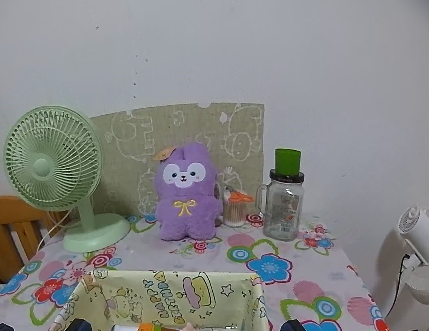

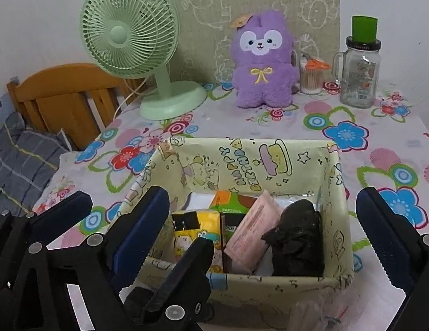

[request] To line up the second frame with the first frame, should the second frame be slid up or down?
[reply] down
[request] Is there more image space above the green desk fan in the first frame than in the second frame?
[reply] yes
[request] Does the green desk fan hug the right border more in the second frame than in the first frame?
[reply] yes
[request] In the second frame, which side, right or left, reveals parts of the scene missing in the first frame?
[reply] left
